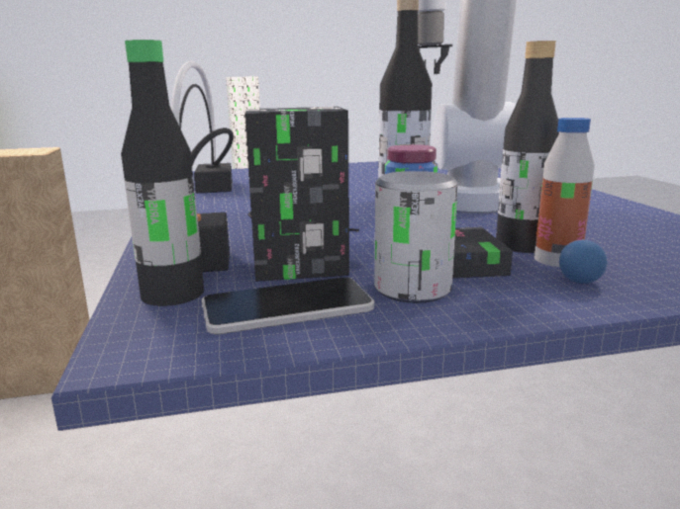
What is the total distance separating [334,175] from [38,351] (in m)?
1.872

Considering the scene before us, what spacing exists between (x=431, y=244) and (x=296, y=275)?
0.151 metres

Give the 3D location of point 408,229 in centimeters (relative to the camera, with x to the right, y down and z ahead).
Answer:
(5.9, -2.2, 45.9)

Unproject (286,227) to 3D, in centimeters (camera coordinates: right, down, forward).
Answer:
(-5.3, -2.7, 52.5)

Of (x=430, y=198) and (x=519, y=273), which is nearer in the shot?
(x=430, y=198)

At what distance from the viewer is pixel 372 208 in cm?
82.8

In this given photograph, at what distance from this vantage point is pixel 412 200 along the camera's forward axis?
45.0 cm

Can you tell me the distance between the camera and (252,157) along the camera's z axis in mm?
497

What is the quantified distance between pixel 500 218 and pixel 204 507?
4.181 ft

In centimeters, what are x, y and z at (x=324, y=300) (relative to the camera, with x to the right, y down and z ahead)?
(-1.4, 4.1, 47.1)

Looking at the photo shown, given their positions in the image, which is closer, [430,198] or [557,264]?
[430,198]

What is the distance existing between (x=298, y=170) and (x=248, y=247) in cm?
17.1

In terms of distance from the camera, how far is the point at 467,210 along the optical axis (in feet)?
2.572

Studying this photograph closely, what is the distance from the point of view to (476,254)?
21.07 inches

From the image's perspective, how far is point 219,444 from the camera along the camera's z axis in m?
1.735

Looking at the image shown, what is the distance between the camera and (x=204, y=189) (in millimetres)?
946

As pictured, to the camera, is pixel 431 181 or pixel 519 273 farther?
pixel 519 273

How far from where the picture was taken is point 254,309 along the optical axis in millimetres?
455

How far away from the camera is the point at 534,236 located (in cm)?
60.8

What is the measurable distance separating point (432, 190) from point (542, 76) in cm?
22.8

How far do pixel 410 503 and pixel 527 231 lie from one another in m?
1.148
